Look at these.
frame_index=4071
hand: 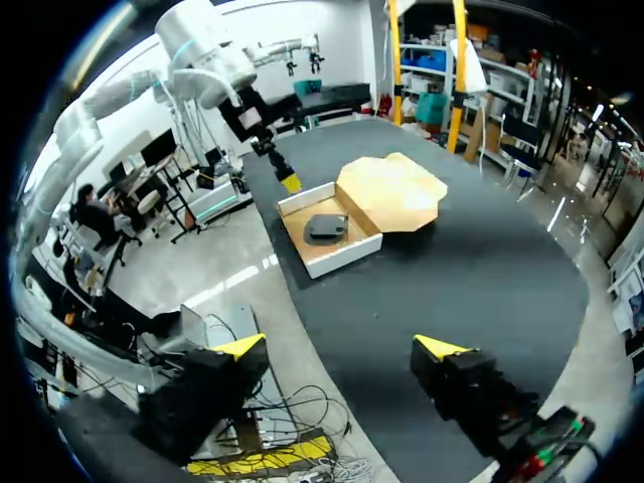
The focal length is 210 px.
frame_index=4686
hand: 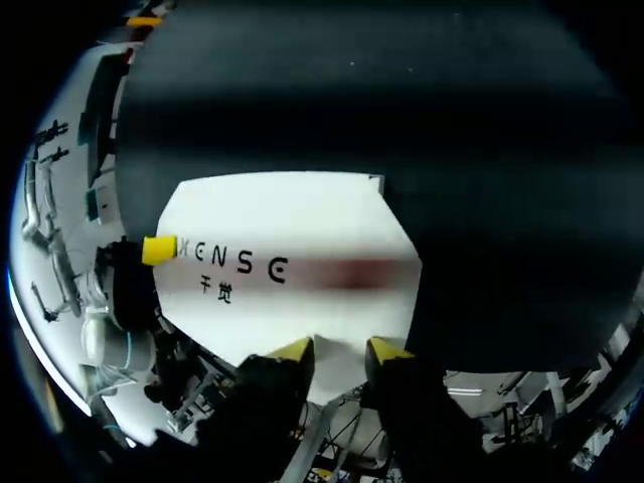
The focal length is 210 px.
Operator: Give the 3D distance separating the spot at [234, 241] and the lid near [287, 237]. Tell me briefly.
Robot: About 4.9 centimeters, straight-line.
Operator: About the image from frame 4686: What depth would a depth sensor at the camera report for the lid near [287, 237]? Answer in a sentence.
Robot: That's 13.6 centimeters.
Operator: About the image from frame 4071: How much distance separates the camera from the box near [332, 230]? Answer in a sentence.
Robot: Its depth is about 41.0 centimeters.
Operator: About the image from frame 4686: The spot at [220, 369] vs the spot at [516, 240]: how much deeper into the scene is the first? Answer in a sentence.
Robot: My estimate is 217.5 centimeters.
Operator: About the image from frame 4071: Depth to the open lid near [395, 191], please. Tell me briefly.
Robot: About 41.8 centimeters from the camera.
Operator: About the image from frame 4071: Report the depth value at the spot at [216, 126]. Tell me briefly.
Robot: Somewhere near 220.1 centimeters.
